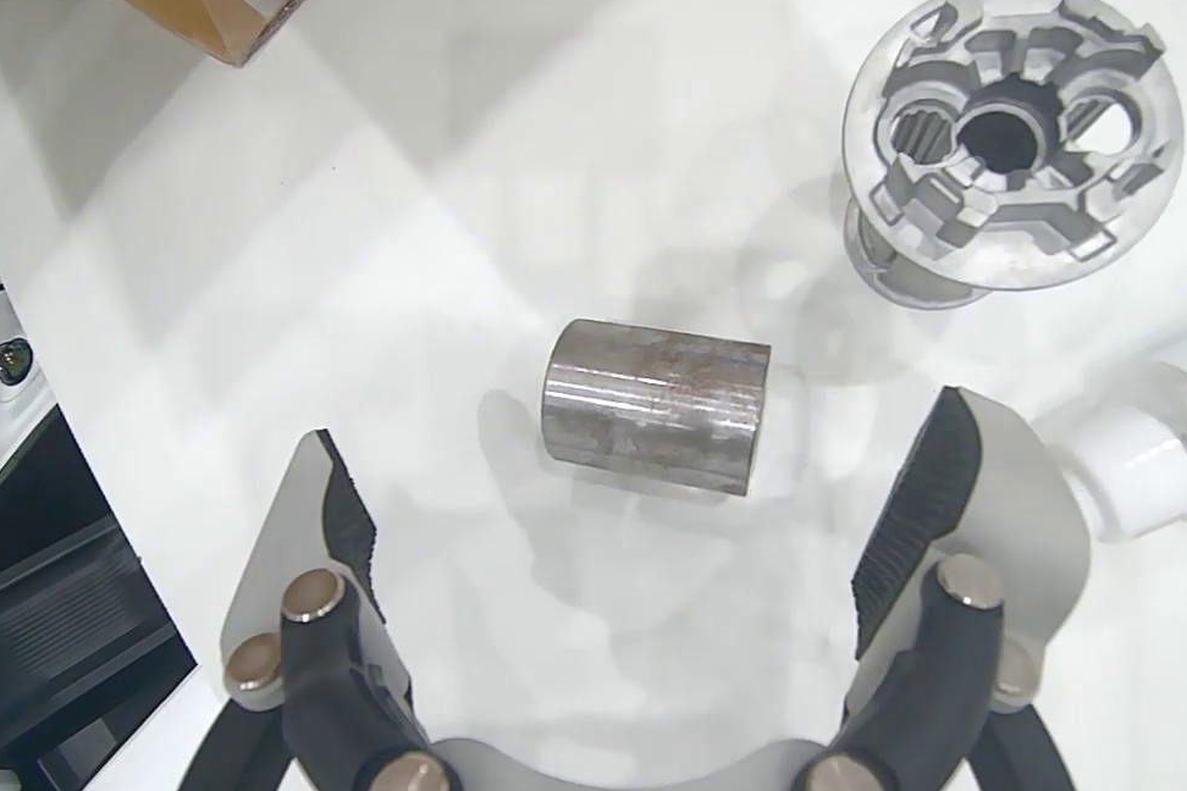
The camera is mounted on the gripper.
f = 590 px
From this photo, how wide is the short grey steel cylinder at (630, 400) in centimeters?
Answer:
3.4
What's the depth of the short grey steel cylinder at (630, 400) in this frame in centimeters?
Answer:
13.2
